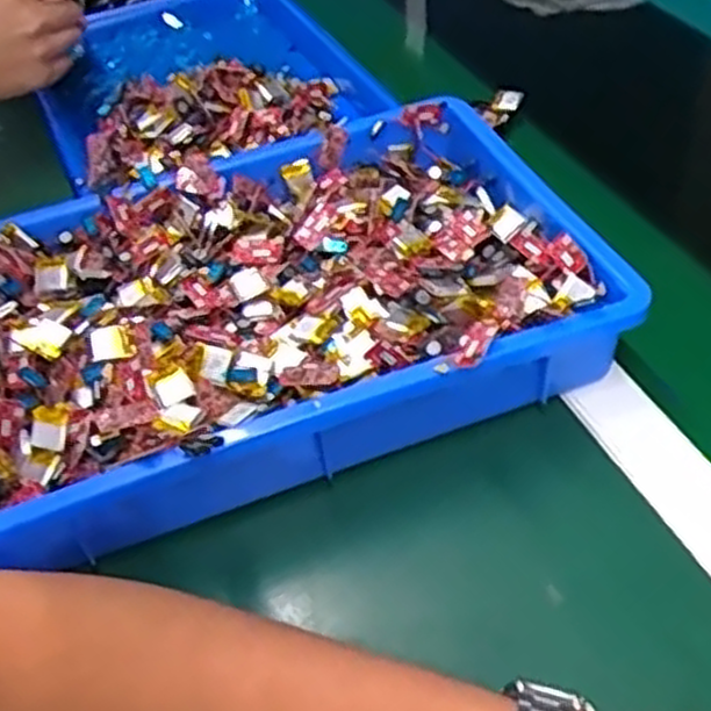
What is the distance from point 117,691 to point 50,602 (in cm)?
4.9

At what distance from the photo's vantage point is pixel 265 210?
0.572 meters

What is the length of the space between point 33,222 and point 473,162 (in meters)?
0.283

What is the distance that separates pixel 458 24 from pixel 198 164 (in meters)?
1.149

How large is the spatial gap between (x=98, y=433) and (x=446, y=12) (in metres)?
1.306

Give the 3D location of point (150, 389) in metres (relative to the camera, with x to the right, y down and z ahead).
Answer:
(-0.104, 0.017, 0.453)

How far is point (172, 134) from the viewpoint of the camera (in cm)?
65.0

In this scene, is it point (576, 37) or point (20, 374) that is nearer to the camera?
point (20, 374)

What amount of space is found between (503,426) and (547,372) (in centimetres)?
4.1

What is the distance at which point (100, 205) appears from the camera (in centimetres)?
56.0

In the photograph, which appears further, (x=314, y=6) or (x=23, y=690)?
(x=314, y=6)

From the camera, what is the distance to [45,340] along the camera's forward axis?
0.470 m

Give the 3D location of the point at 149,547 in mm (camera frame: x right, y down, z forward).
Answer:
(-105, 98, 452)

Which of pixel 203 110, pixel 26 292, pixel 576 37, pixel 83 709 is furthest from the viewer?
pixel 576 37

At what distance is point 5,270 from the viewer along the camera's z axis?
51.4 centimetres

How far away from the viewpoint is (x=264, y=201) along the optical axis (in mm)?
581

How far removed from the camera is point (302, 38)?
81.2 centimetres

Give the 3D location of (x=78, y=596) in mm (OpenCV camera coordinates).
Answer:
(-111, 96, 355)

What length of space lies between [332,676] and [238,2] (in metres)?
0.700

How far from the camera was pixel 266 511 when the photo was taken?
0.464m

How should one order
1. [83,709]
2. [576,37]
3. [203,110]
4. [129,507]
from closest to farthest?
[83,709]
[129,507]
[203,110]
[576,37]

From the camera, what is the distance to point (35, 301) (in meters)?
0.520

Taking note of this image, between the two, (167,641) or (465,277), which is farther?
(465,277)
